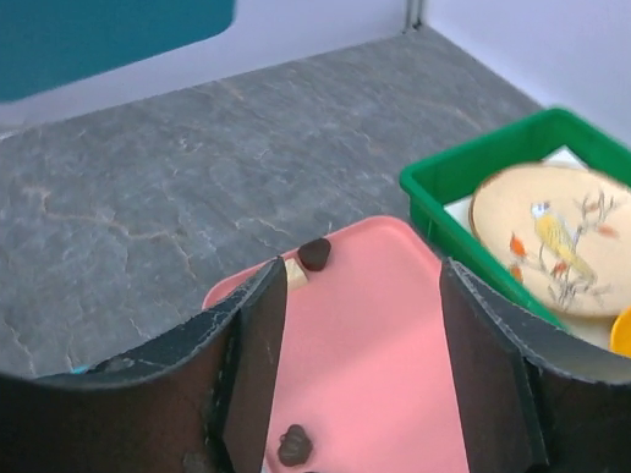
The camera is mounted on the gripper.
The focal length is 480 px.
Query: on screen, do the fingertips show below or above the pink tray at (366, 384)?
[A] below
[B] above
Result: B
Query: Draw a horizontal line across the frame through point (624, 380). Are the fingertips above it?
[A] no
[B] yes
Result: B
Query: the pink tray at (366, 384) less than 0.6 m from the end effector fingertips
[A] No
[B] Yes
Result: B
